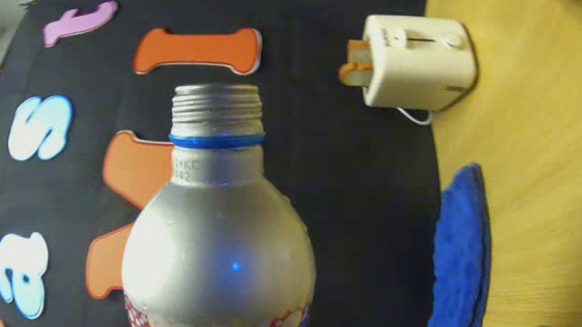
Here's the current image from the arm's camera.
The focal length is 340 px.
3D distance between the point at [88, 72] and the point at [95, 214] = 0.422 metres
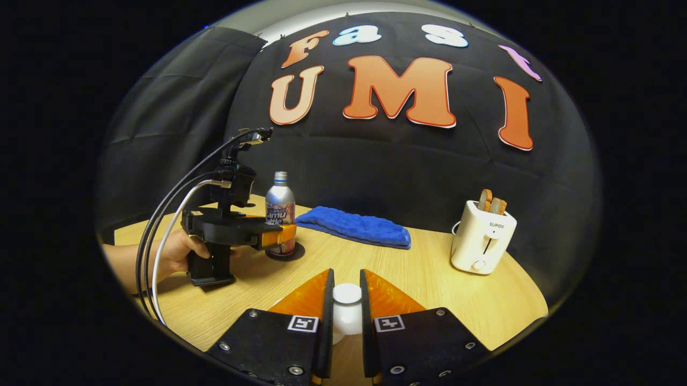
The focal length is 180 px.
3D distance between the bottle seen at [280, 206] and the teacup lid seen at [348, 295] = 0.233 metres
